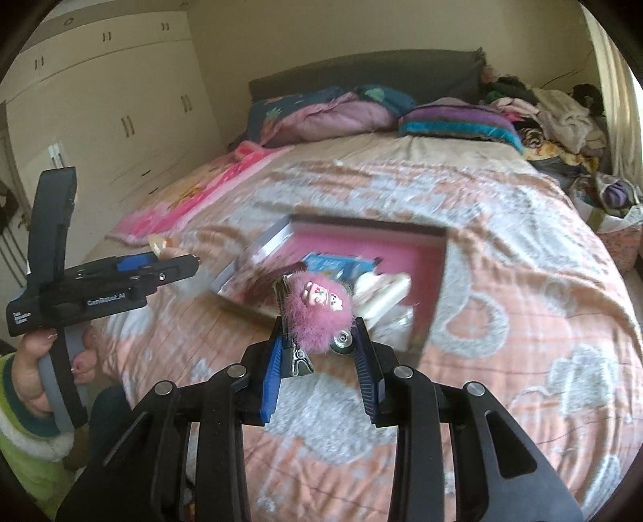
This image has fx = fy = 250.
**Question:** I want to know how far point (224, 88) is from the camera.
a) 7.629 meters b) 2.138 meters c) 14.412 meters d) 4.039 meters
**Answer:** b)

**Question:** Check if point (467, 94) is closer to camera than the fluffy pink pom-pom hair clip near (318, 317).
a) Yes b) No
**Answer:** b)

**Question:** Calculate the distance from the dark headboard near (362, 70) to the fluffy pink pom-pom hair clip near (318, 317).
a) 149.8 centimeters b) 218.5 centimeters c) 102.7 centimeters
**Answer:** b)

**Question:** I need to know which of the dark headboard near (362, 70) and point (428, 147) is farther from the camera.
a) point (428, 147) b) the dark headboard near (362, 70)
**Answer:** b)

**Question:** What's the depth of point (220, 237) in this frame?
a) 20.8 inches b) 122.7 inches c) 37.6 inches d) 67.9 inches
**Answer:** a)

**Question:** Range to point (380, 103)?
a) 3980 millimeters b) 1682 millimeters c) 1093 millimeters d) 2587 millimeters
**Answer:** c)

